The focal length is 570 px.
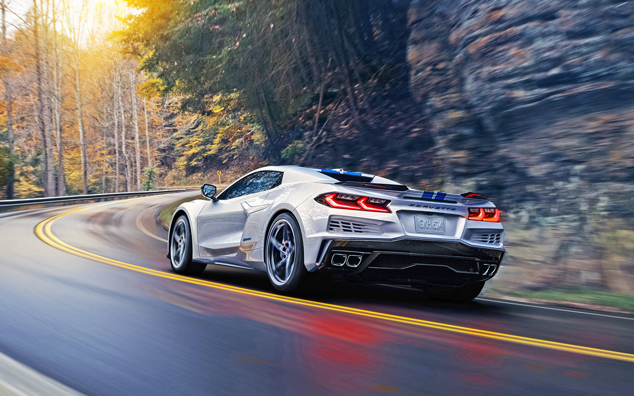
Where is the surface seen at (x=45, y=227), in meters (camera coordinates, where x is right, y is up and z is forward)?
(-6.62, -0.73, 13.99)

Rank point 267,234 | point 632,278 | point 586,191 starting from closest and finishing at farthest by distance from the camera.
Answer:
point 267,234 < point 632,278 < point 586,191

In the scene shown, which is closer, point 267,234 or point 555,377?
point 555,377

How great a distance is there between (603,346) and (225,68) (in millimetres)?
15793

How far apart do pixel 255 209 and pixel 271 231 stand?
1.57 ft

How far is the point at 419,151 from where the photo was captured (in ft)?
46.8

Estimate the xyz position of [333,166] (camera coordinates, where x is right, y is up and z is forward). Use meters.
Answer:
(0.47, 0.90, 16.27)

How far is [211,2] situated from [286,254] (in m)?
13.0

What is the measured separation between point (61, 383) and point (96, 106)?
56.5 meters

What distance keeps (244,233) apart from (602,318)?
3.64 metres

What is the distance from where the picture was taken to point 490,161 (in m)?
10.8

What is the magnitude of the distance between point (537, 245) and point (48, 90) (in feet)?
127

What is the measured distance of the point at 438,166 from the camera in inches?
527

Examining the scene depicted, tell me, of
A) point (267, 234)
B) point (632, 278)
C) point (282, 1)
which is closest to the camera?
point (267, 234)

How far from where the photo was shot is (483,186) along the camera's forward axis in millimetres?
10805

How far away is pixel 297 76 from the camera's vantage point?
1770 cm

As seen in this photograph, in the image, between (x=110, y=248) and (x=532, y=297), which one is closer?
(x=532, y=297)

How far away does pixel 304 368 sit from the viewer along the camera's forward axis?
3.23 m

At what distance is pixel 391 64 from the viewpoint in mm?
16500

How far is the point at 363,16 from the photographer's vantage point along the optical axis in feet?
52.4

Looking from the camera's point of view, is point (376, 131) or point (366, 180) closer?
point (366, 180)

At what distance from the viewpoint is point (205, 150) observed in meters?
77.8

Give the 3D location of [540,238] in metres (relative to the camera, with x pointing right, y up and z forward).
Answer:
(3.54, -0.64, 9.12)
